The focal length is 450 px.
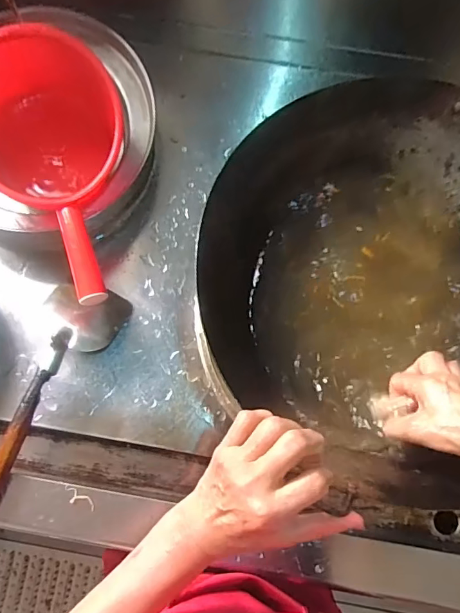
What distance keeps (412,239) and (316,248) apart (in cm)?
11.9

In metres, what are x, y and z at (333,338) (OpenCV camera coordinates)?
(0.116, 0.042, 0.530)

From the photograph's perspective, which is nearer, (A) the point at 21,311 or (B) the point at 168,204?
(A) the point at 21,311

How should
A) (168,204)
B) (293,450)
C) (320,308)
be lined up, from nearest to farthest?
1. (293,450)
2. (320,308)
3. (168,204)

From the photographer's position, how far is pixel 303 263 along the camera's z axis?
0.550 m

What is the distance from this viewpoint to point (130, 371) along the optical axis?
0.585 m

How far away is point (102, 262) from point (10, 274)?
0.127 m

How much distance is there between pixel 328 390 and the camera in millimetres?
499

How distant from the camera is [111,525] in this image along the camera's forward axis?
0.489m

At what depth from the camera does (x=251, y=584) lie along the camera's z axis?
0.479m

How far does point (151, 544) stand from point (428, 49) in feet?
2.432

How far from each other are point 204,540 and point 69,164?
21.33 inches

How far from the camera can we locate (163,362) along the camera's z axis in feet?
1.965

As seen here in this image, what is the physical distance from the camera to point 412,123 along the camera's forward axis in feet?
1.862

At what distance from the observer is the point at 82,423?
0.556 metres

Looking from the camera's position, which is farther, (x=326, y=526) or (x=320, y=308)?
(x=320, y=308)

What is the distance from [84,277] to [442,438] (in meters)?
0.404

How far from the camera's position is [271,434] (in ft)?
1.080

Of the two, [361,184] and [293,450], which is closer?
[293,450]

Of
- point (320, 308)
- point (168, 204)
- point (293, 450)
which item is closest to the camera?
point (293, 450)

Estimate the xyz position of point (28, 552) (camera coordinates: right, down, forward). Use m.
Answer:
(-0.576, 0.707, 1.123)

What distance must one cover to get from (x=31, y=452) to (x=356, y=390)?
0.422 metres

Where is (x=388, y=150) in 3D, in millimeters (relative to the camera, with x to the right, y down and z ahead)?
(175, -167, 576)
